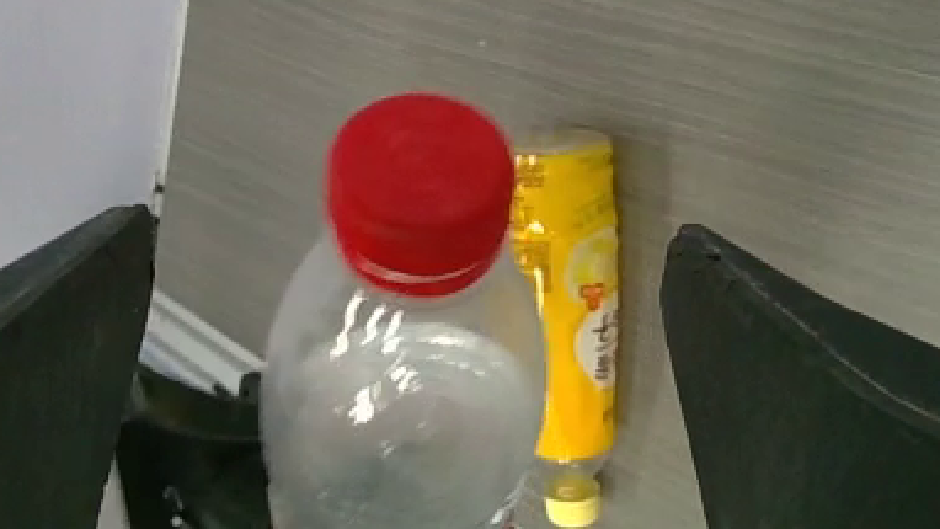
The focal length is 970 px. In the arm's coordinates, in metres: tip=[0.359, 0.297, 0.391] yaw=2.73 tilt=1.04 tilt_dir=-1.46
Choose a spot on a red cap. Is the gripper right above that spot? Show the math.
Red cap: pixel (419, 163)
Spot straight below the gripper: (438, 235)
Gap right in the image ≈ -0.005 m
Gap up in the image ≈ 0.012 m
Image right, in the arm's axes = (cos(yaw), sin(yaw)) = (cos(2.73), sin(2.73)) = (-0.916, 0.400)
Image up, in the arm's axes = (-sin(yaw), cos(yaw)) = (-0.400, -0.916)
Move = gap right × image right + gap up × image up = -0.005 × (-0.916, 0.400) + 0.012 × (-0.400, -0.916) = (0.000, -0.013) m
Target = tip + move = (0.359, 0.297) + (0.000, -0.013) = (0.359, 0.284) m
Distance to move = √(0.000² + (-0.013)²) = 0.013 m
Lined up (within 0.02 m)? 0.013 < 0.02, so yes
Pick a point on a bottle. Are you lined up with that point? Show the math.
Bottle: pixel (402, 372)
Spot straight below the gripper: (438, 235)
Gap right in the image ≈ -0.024 m
Gap up in the image ≈ -0.031 m
Image right, in the arm's axes = (cos(yaw), sin(yaw)) = (cos(2.73), sin(2.73)) = (-0.916, 0.400)
Image up, in the arm's axes = (-sin(yaw), cos(yaw)) = (-0.400, -0.916)
Move = gap right × image right + gap up × image up = -0.024 × (-0.916, 0.400) + (-0.031) × (-0.400, -0.916) = (0.034, 0.019) m
Target = tip + move = (0.359, 0.297) + (0.034, 0.019) = (0.393, 0.316) m
Distance to move = √(0.034² + 0.019²) = 0.039 m
Lined up (within 0.02 m)? 0.039 ≥ 0.02, so no
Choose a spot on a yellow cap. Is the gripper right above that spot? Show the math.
Yellow cap: pixel (572, 500)
Spot straight below the gripper: (438, 235)
Gap right in the image ≈ -0.176 m (measured in the arm's xy plane; from this camera angle, the point appears right of the landing spot)
Gap up in the image ≈ -0.199 m
Image right, in the arm's axes = (cos(yaw), sin(yaw)) = (cos(2.73), sin(2.73)) = (-0.916, 0.400)
Image up, in the arm's axes = (-sin(yaw), cos(yaw)) = (-0.400, -0.916)
Move = gap right × image right + gap up × image up = -0.176 × (-0.916, 0.400) + (-0.199) × (-0.400, -0.916) = (0.241, 0.112) m
Target = tip + move = (0.359, 0.297) + (0.241, 0.112) = (0.600, 0.409) m
Distance to move = √(0.241² + 0.112²) = 0.266 m
Lined up (within 0.02 m)? 0.266 ≥ 0.02, so no
